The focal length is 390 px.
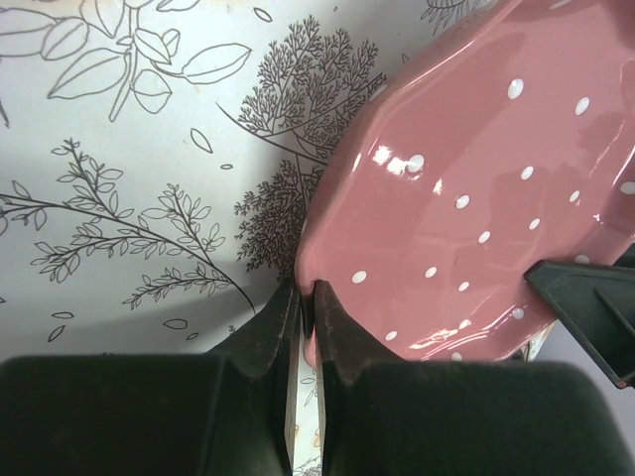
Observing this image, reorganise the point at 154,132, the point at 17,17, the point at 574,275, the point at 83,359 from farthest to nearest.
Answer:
the point at 574,275 > the point at 154,132 > the point at 17,17 > the point at 83,359

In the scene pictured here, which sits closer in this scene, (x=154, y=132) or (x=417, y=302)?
(x=154, y=132)

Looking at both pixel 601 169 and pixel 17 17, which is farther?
pixel 601 169

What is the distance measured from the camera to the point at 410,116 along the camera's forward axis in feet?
0.421

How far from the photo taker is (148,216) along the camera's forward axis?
105mm

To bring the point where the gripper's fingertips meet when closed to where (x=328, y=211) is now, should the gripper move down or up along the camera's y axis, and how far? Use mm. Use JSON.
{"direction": "up", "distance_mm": 28}

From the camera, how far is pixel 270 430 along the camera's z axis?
7.1 cm

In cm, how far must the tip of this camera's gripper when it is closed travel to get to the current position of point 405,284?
5.5

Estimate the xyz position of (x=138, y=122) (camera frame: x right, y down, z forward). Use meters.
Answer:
(-0.041, -0.029, 0.094)

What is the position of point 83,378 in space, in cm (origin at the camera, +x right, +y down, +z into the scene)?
(-1.9, 1.2, 3.3)

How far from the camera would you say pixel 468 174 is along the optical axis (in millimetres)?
153

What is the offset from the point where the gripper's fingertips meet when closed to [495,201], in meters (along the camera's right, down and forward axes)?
(0.082, -0.035, 0.018)

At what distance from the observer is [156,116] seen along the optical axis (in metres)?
0.096

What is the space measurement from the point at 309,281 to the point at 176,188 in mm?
57

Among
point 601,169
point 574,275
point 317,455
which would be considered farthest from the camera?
point 317,455

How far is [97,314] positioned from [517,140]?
0.158m

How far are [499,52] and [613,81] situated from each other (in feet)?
0.216

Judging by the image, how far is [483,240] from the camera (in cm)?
18.0

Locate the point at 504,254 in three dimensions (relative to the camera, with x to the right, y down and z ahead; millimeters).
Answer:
(97, 6, 193)

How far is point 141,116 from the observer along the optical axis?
9.3cm

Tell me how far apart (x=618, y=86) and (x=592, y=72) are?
0.020 m

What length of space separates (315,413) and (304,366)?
44 mm

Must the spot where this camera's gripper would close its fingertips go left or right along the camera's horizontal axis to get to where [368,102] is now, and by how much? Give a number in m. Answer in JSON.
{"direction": "right", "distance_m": 0.020}

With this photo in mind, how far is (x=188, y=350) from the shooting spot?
0.134 metres

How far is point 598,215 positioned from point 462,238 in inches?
3.61

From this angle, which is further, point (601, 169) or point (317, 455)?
point (317, 455)

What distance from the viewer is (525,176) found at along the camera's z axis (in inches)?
6.48
